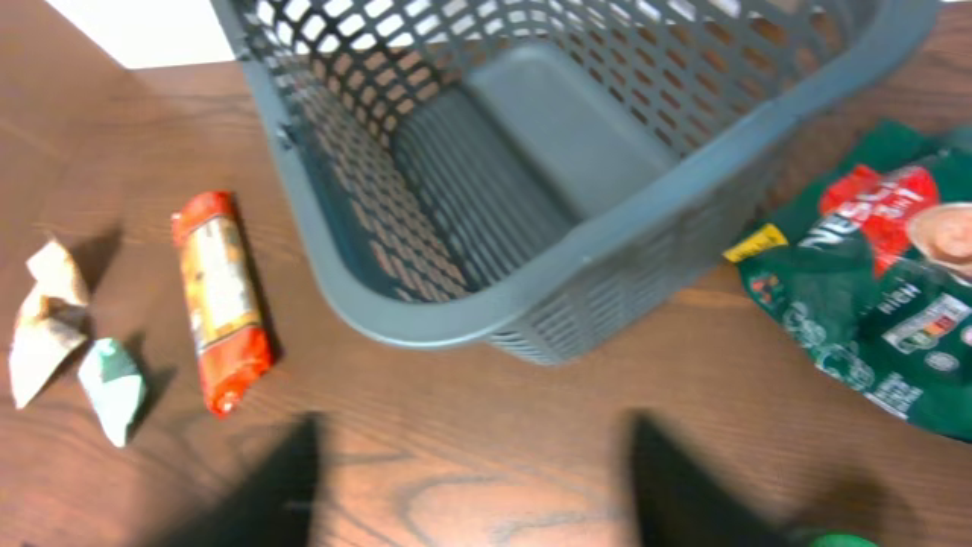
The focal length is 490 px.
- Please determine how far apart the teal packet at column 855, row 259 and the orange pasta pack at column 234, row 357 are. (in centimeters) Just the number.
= 57.3
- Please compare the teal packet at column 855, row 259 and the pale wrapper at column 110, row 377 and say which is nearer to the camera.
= teal packet
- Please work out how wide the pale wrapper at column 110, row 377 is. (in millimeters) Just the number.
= 66
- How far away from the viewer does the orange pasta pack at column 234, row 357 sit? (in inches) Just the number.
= 20.8
